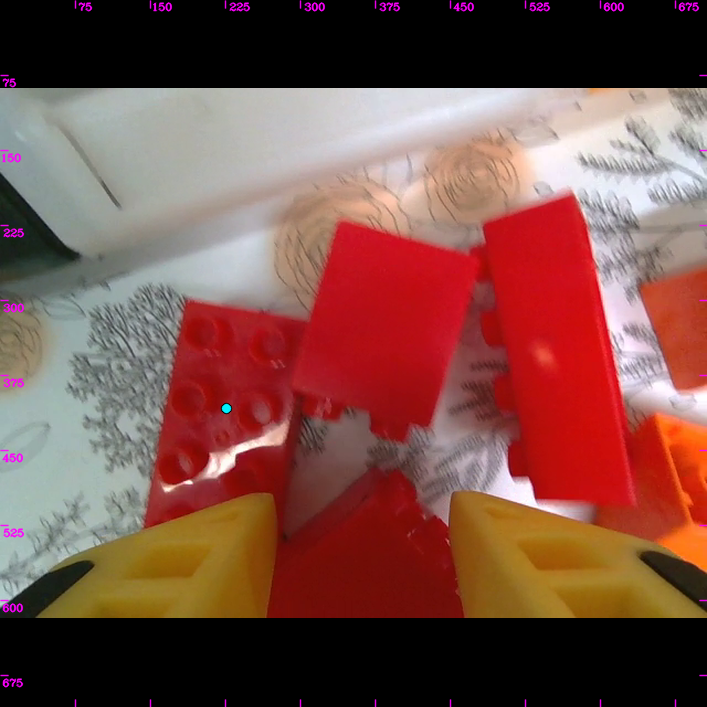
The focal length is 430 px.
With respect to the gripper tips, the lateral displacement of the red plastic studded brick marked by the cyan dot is 3 centimeters left.
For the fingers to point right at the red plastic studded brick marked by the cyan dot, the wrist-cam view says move up.
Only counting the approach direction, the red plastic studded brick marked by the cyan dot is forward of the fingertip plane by 2 centimeters.
